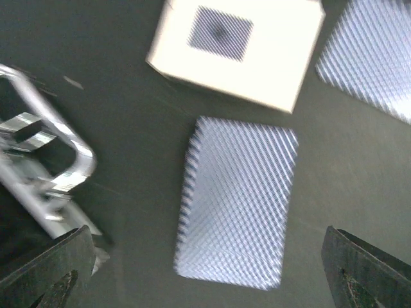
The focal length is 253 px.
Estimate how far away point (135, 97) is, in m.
0.182
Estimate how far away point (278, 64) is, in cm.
15.4
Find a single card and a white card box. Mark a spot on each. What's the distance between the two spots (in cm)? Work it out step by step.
Single card: pixel (372, 64), depth ≈ 16.8 cm
White card box: pixel (238, 48), depth ≈ 15.5 cm
Offset in the image plane ≈ 9.3 cm
Depth offset = 16.8 − 15.5 = 1.3 cm
Total distance = √(offset in the image plane² + depth offset²) = √(9.3² + 1.3²) = 9.4 cm
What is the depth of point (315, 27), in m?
0.152
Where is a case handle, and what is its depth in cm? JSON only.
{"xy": [48, 161], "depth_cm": 18.8}
